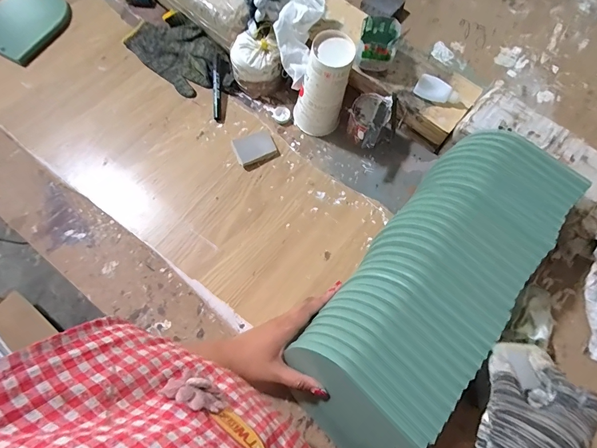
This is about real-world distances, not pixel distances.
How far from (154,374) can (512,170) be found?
485mm

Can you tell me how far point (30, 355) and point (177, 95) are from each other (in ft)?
1.902

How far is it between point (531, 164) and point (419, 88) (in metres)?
0.205

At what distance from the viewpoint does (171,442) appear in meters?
0.159

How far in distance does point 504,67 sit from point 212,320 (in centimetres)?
71.3

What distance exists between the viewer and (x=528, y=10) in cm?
72.0

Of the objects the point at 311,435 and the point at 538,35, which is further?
the point at 538,35

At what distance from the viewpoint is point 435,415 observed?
386 mm

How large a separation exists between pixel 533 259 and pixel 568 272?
0.674 feet

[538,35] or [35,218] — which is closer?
[35,218]

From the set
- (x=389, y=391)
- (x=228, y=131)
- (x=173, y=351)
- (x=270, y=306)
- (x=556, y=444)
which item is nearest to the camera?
(x=173, y=351)

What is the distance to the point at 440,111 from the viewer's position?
580 mm

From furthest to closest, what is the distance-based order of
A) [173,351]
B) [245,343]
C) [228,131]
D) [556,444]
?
1. [228,131]
2. [245,343]
3. [556,444]
4. [173,351]

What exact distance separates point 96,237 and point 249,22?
0.431 meters

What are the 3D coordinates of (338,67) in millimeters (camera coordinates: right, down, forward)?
(55, -215, 481)

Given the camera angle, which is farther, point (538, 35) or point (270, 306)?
point (538, 35)

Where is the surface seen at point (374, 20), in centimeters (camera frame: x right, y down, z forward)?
(12.3, -32.6, 56.3)

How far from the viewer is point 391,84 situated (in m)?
0.599

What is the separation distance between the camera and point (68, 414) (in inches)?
6.54

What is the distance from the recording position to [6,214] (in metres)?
0.560

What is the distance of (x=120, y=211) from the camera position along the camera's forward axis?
579 mm

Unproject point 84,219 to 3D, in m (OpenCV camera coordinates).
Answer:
(-0.348, -0.007, 0.569)

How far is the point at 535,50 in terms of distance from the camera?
27.27 inches
